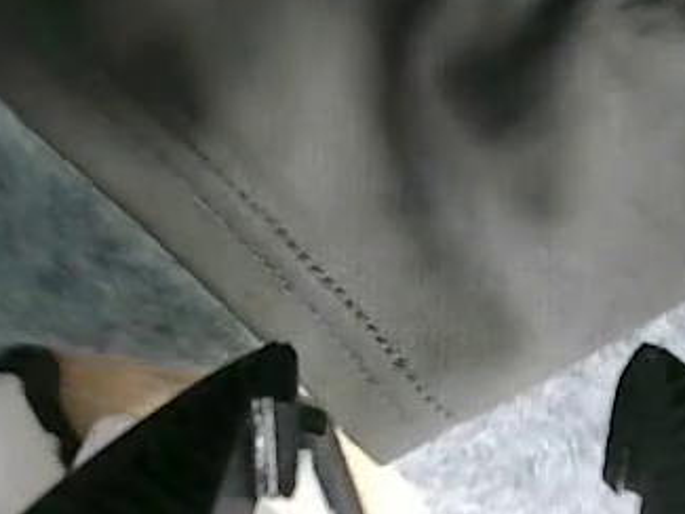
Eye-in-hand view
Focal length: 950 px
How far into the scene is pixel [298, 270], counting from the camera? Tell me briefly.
Around 16.0 centimetres.

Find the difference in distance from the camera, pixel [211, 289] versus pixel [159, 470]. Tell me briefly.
Close to 6.2 centimetres.

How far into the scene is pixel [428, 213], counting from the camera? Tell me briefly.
Roughly 15.4 centimetres from the viewpoint.

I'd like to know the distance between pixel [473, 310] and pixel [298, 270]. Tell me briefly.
~3.0 centimetres

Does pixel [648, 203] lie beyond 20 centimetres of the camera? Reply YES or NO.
NO

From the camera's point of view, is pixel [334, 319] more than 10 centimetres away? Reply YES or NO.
YES

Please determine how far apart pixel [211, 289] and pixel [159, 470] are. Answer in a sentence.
It's about 6.4 centimetres.

